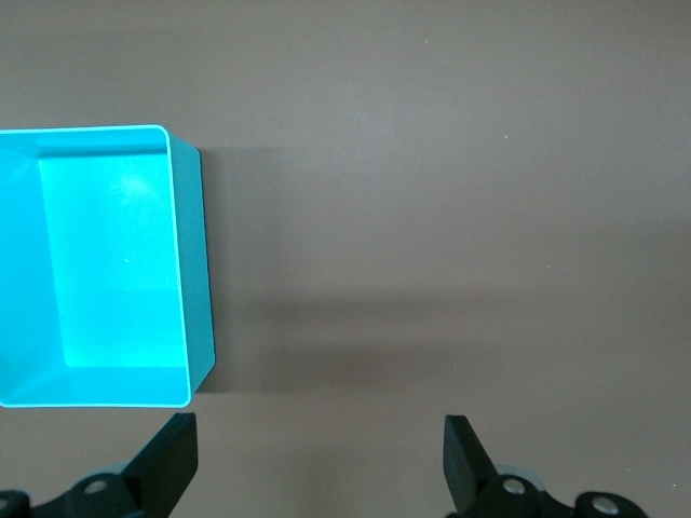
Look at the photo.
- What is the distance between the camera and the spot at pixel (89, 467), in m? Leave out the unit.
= 0.621
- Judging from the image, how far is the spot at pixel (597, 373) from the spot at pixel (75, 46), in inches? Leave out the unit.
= 31.7
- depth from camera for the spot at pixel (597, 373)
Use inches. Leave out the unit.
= 21.9
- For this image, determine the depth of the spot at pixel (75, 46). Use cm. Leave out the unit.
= 52.8
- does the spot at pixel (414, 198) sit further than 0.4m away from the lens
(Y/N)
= Y.
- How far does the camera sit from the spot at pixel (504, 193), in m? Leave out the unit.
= 0.528
